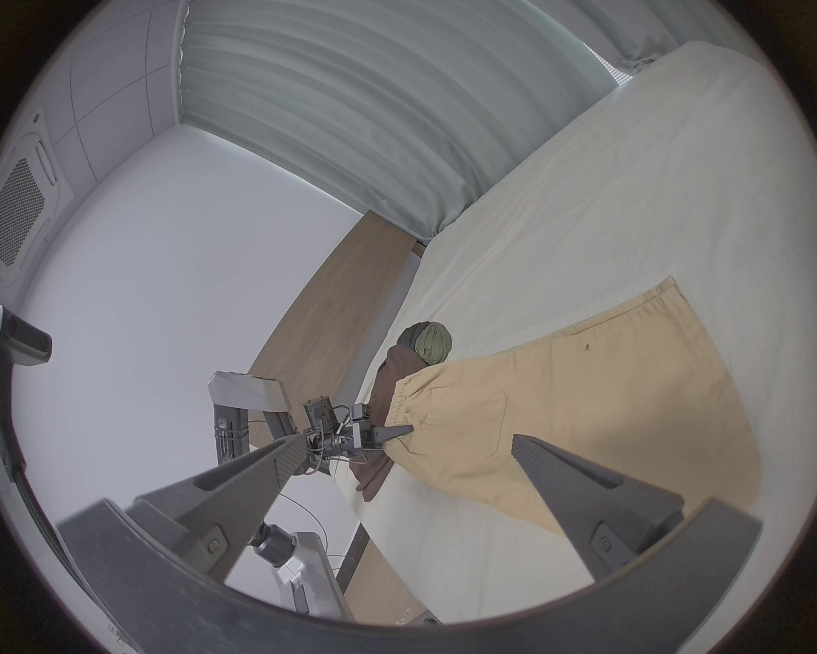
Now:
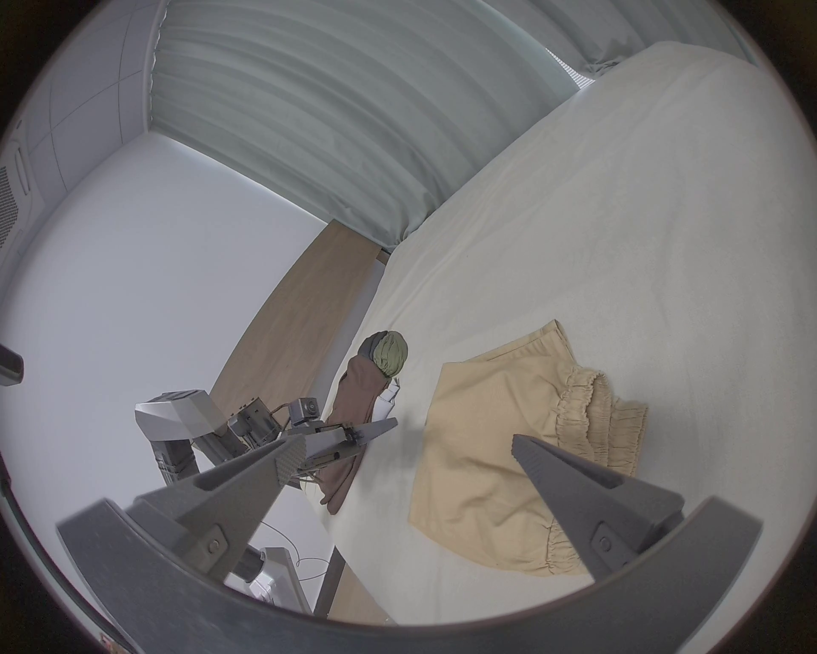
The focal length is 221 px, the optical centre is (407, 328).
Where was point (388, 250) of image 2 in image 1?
[424, 243]
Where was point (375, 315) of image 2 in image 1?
[412, 307]
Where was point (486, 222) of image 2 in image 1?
[532, 216]
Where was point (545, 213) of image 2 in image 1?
[595, 210]
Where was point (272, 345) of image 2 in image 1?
[309, 333]
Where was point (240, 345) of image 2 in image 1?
[277, 331]
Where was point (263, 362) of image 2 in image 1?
[299, 348]
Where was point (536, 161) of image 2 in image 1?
[580, 157]
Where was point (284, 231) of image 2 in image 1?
[321, 222]
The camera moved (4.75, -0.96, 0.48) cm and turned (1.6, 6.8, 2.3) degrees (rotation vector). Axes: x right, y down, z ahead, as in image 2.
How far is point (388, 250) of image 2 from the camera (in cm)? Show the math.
In image 1: (424, 243)
Lens distortion: small
Corrected for the turn = (424, 243) rotated by (-1.6, -6.8, -2.3) degrees = (394, 250)
Disparity in x = 394 - 388 = 6 px, too small to triangulate
Depth ≈ 148.1 cm
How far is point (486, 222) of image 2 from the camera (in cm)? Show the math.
In image 1: (532, 216)
Lens distortion: too large to triangulate
Depth ≈ 55.5 cm
